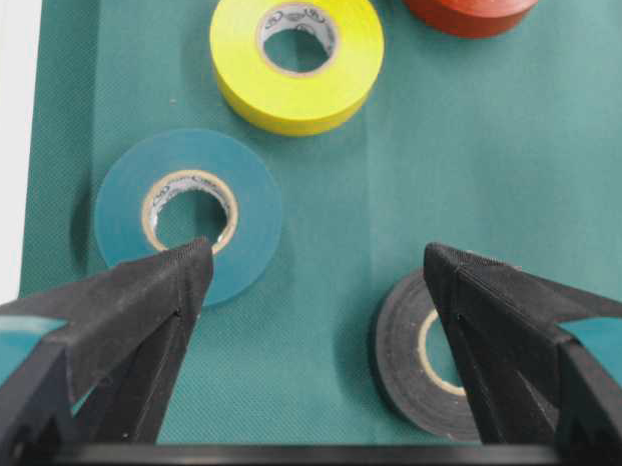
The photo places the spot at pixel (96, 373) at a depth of ten centimetres.
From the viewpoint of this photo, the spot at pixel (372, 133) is twenty-nine centimetres away.
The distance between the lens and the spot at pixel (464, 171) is twenty-nine centimetres.
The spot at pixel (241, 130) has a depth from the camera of twenty-eight centimetres.
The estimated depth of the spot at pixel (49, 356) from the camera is nine centimetres.
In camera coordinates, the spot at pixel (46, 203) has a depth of twenty-six centimetres.
